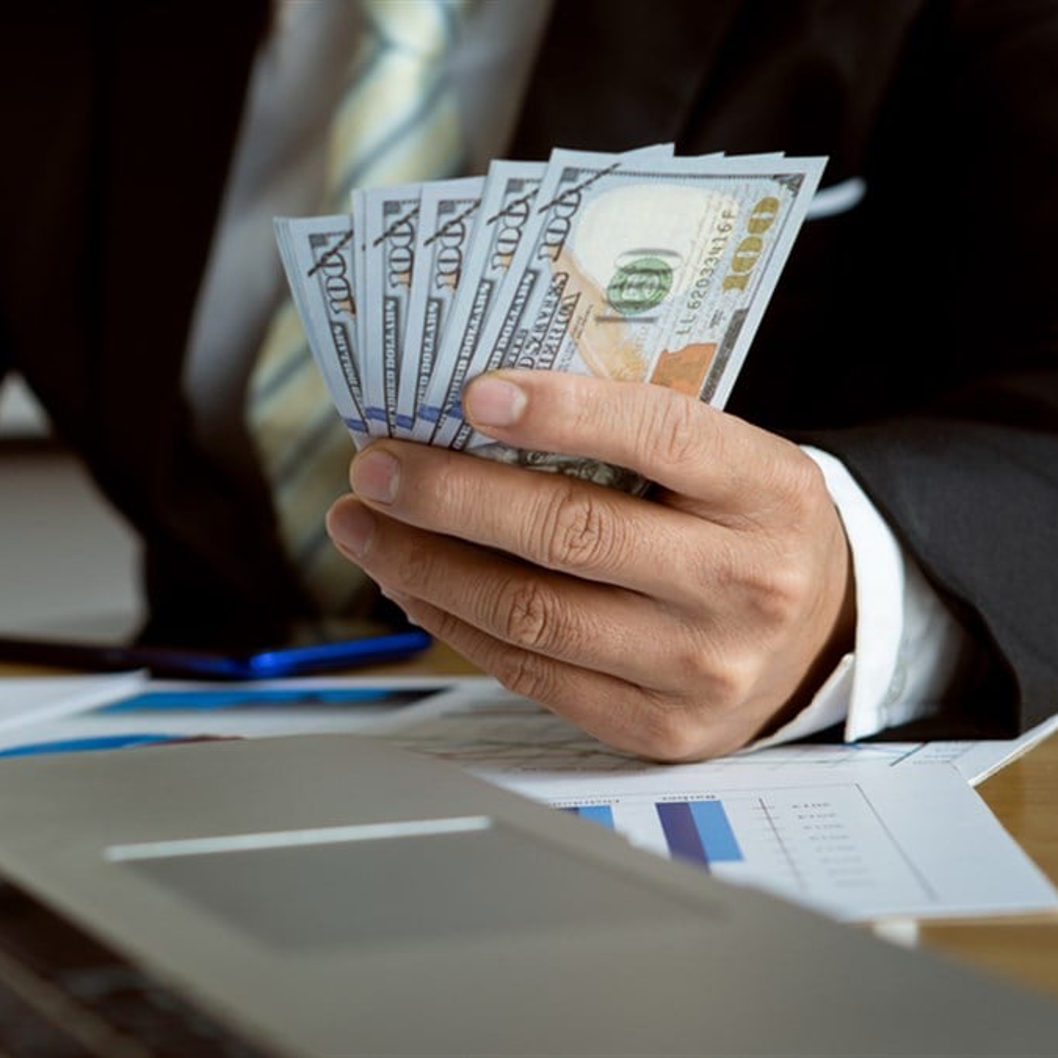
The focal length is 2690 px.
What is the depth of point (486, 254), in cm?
56.9
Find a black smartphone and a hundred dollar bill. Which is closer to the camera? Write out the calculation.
Black smartphone: at (202, 652), depth: about 85.1 cm
Hundred dollar bill: at (654, 273), depth: about 58.4 cm
Compare the depths: 58.4 < 85.1
Answer: hundred dollar bill
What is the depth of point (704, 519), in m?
0.613
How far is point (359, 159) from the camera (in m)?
0.987
